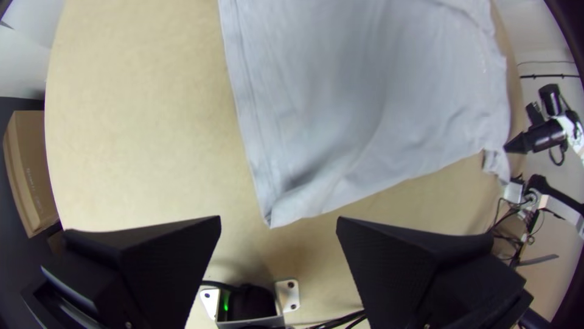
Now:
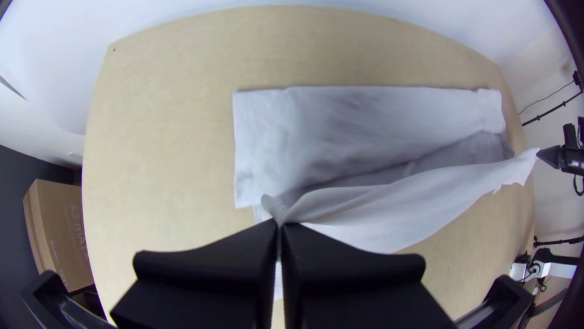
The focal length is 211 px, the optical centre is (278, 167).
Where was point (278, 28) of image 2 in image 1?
out of view
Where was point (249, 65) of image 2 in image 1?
out of view
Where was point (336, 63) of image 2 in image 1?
out of view
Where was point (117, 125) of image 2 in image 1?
out of view
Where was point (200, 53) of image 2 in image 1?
out of view
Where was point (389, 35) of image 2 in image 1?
out of view
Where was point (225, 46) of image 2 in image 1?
out of view
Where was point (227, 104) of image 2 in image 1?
out of view
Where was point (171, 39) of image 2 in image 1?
out of view
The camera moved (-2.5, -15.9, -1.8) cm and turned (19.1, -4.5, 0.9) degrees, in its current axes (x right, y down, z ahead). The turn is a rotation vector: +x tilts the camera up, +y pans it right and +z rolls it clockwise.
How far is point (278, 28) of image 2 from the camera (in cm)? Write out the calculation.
Same point in image 1: out of view, so can't triangulate
Depth by eye ≈ 28.5 cm
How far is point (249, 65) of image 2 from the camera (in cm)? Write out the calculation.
Same point in image 1: out of view, so can't triangulate
Depth by eye ≈ 26.6 cm
